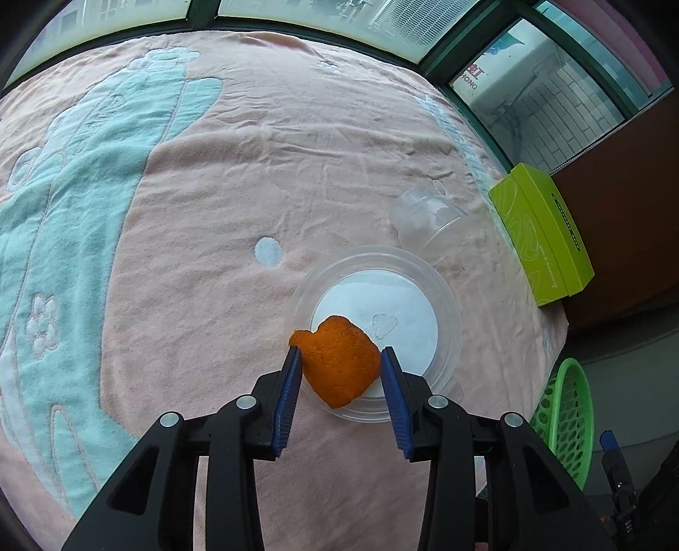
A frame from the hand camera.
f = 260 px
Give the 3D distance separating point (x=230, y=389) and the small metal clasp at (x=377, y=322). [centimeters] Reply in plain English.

I don't see any small metal clasp in this image.

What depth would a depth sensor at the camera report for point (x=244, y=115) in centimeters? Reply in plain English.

Seen from the camera, point (x=244, y=115) lies at a depth of 19.2 centimetres.

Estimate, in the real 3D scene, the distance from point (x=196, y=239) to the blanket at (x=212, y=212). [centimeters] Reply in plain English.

The distance of point (x=196, y=239) from the blanket at (x=212, y=212) is about 2.3 centimetres.

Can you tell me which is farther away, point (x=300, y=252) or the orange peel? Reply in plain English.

Given point (x=300, y=252) and the orange peel, the farther one from the lens is point (x=300, y=252).

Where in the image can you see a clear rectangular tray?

There isn't a clear rectangular tray in this view.

